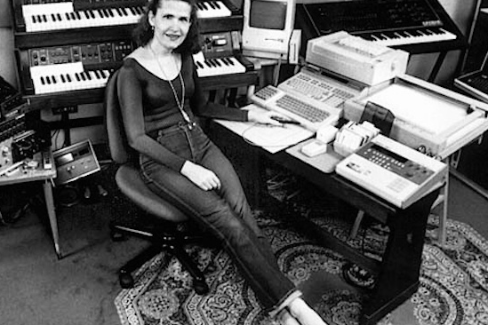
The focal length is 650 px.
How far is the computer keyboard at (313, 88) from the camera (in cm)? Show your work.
Endpoints: (277, 86), (359, 92)
True span ≈ 39.8 cm
Apparent span = sqrt((359 - 277)^2 + (92 - 86)^2) = 82 px
Distance = focal length * true span / apparent span = 650 * 39.8 / 82 = 315.5 cm
